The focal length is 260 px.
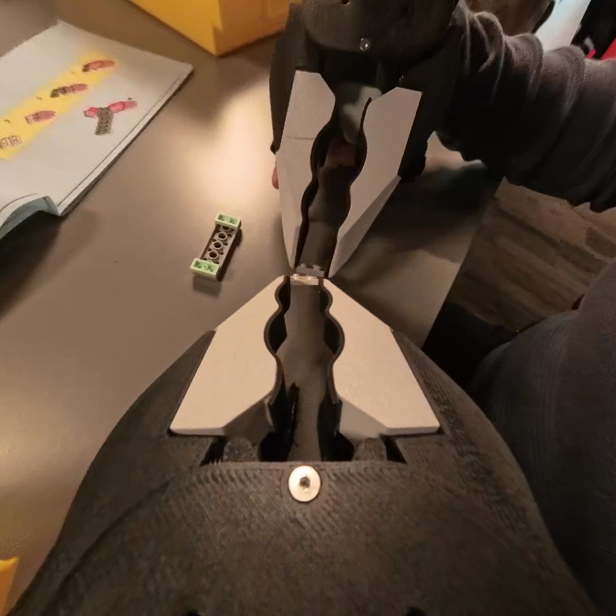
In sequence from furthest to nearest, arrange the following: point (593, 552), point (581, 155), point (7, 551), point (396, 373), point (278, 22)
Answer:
1. point (278, 22)
2. point (581, 155)
3. point (593, 552)
4. point (7, 551)
5. point (396, 373)

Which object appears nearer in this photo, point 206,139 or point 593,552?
point 593,552

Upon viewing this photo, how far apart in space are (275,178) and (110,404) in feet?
0.542

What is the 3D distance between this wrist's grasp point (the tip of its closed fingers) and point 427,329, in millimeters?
93

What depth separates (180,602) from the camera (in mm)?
37

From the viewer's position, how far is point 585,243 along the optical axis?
1.369 meters

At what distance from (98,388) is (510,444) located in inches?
10.63

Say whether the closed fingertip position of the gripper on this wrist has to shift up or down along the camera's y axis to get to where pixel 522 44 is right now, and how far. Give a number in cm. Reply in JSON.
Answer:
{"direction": "up", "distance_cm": 17.1}

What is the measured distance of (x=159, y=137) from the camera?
0.207 meters

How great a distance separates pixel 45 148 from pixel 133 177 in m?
0.060

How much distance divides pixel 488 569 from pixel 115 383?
15.8 cm

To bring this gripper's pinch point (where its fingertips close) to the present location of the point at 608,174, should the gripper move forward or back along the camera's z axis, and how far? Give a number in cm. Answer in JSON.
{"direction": "forward", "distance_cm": 7.7}

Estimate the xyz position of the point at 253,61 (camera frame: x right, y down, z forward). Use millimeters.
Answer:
(-58, -263, 275)

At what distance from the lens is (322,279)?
0.464ft

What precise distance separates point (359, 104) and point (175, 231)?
0.464 feet

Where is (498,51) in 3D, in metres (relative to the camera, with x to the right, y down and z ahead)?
(0.128, -0.172, 0.173)

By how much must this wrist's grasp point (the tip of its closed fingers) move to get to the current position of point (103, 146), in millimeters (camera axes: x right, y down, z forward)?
(-152, -105, 40)

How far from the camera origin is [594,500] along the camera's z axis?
13.2 cm

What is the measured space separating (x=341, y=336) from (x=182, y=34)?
1.208 feet

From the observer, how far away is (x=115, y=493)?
0.052 meters

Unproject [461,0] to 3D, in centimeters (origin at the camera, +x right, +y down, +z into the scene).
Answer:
(9.1, -18.3, 15.4)

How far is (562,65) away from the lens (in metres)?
0.189

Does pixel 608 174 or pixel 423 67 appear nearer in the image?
pixel 423 67

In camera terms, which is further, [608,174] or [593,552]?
[608,174]

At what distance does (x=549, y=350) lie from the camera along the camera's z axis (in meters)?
0.204

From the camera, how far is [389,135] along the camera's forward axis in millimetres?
134

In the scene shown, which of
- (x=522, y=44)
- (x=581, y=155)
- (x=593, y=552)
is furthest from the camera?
(x=581, y=155)
